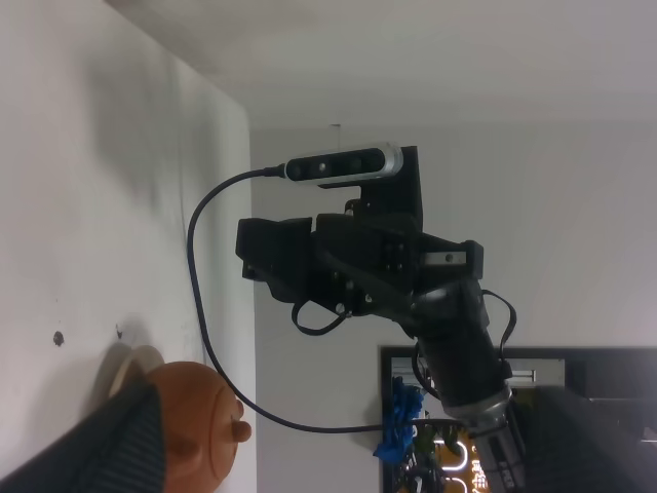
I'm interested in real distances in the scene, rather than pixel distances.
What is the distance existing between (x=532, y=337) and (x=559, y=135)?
29.5 centimetres

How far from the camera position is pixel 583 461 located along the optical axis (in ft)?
0.324

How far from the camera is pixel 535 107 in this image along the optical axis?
815 millimetres

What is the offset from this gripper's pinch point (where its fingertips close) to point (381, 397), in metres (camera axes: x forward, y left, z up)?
(0.802, -0.067, -0.189)

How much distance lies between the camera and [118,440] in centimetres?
9.8

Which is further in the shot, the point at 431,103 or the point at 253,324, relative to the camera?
the point at 253,324

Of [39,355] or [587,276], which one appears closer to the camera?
[39,355]

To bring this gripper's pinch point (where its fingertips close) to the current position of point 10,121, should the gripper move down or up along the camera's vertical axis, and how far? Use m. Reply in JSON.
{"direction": "up", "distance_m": 0.093}

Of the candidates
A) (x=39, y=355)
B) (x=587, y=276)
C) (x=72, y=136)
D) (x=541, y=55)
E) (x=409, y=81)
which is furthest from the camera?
(x=587, y=276)

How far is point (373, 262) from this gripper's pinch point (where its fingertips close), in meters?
0.238

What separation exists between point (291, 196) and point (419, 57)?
0.370 meters

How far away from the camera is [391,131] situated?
0.914 m

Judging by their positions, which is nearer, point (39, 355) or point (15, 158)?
point (15, 158)

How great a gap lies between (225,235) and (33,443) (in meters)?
0.434

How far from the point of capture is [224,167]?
72.5 centimetres

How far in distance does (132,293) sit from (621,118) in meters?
0.738

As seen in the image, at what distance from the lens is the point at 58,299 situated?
0.353 metres

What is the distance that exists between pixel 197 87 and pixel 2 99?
1.092 ft

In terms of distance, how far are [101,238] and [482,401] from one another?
0.274 metres

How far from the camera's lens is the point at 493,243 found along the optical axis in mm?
909

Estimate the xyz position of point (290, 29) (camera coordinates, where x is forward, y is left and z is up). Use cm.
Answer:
(51.7, 3.7, 18.3)

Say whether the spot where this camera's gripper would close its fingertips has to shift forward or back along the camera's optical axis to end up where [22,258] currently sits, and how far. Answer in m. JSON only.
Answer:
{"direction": "forward", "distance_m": 0.194}

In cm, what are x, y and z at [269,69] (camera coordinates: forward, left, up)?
(62.7, 6.5, 18.1)

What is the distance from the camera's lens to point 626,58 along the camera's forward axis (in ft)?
2.028

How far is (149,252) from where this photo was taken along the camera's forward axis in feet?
1.623

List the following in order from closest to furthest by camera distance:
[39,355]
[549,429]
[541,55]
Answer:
[549,429] < [39,355] < [541,55]

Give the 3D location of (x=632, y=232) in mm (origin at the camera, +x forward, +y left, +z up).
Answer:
(904, -429, 26)
